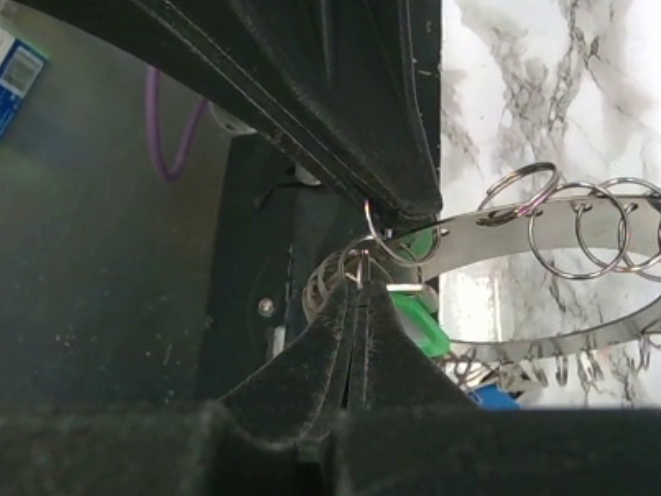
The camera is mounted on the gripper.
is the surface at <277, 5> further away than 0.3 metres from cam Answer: no
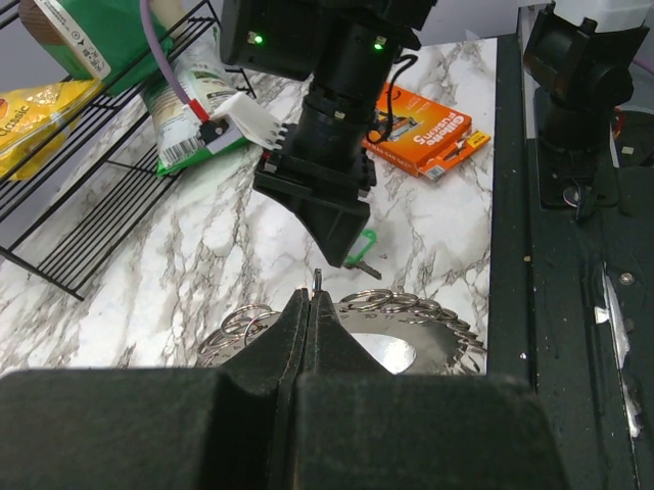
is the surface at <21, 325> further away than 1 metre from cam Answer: no
